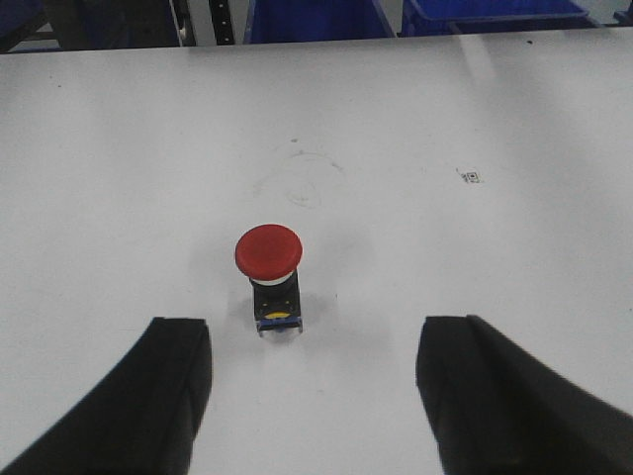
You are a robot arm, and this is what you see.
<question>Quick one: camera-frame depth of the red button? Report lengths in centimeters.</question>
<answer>27.4 cm</answer>
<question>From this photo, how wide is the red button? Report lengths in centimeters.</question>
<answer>3.7 cm</answer>
